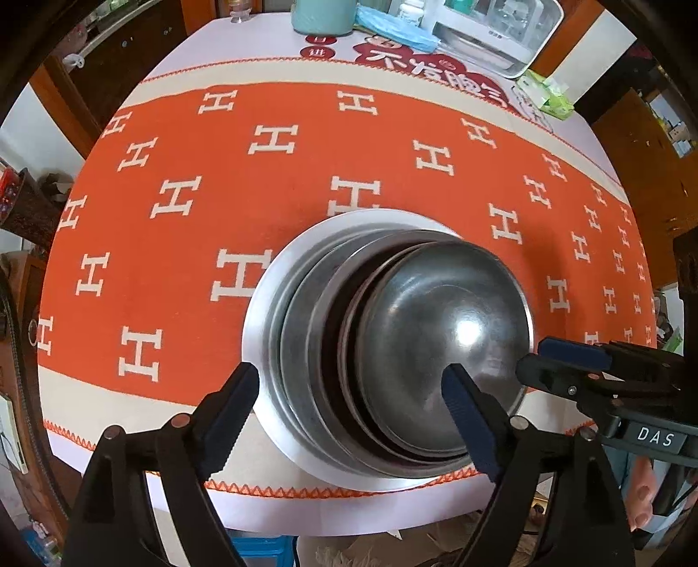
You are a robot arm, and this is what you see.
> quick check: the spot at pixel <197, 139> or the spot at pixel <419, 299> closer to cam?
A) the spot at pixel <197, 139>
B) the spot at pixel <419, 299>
B
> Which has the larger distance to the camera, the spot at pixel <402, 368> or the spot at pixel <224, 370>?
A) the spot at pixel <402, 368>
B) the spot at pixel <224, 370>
B
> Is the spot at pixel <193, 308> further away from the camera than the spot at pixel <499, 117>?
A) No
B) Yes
A
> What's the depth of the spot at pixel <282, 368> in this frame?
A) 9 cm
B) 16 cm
B
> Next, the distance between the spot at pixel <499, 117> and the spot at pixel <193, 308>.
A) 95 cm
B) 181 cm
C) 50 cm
C
